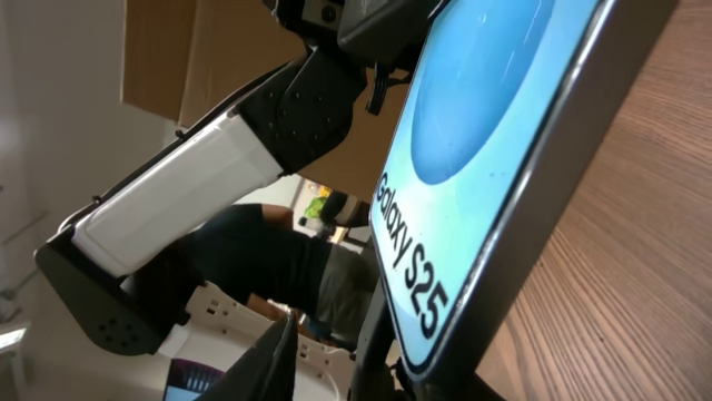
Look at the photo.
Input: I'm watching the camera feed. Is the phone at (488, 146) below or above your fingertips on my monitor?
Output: Above
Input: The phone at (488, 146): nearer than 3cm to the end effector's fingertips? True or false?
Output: False
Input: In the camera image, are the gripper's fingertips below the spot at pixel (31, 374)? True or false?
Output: False
